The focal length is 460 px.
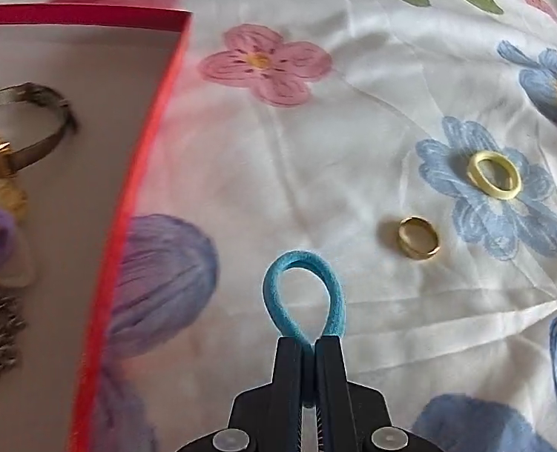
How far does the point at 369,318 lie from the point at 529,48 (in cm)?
38.3

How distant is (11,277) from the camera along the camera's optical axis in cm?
16.0

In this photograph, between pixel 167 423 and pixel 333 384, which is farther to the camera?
pixel 167 423

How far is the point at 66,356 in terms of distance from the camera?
0.153 metres

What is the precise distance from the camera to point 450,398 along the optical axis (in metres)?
0.166

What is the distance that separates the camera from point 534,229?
0.814 ft

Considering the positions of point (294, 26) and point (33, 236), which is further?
point (294, 26)

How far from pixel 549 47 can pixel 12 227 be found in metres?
0.525

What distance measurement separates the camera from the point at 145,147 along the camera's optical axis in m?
0.190

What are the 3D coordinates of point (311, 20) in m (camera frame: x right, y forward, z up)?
(0.022, 0.308, 0.149)

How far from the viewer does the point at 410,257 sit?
213 mm

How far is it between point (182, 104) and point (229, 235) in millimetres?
89

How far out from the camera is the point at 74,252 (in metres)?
0.177

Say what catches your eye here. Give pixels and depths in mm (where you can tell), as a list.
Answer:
- blue hair tie (302,293)
- red box (77,221): 186 mm

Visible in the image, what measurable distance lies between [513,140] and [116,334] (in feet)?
0.935

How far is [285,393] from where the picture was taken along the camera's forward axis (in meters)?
0.096

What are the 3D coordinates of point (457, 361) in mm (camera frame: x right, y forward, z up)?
(76, 179, -58)

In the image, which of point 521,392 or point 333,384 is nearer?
point 333,384
